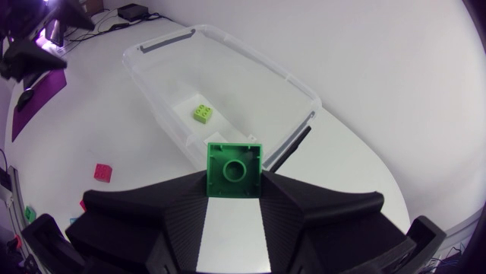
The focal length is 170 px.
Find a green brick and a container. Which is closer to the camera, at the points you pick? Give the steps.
Green brick: pixel (233, 158), depth ≈ 10.1 cm
Container: pixel (194, 68), depth ≈ 37.1 cm
Comparison: 10.1 < 37.1
Answer: green brick
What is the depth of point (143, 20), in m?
0.677
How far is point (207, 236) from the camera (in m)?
0.252
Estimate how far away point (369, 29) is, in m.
0.279
